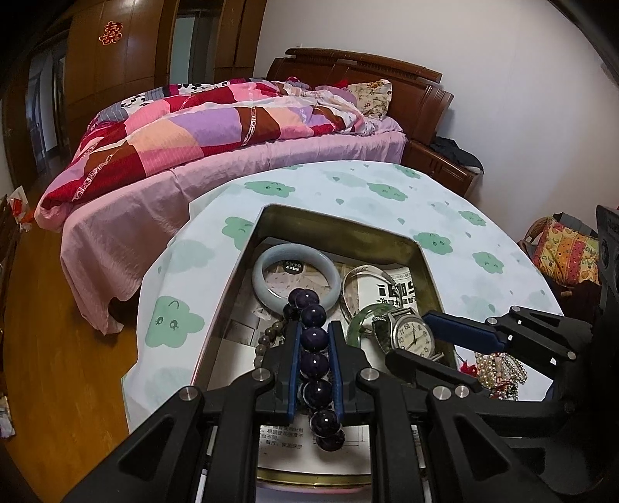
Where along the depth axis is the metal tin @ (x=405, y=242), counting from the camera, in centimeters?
It's 21.2 cm away.
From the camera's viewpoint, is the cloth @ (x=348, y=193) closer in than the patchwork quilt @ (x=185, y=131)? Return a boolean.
True
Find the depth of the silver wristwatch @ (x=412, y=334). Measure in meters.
Looks like 0.131 m.
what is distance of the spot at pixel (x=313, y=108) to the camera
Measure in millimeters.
Close to 1059 mm.
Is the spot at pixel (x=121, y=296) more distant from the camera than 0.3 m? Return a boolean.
True
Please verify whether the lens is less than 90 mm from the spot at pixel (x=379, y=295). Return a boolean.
False
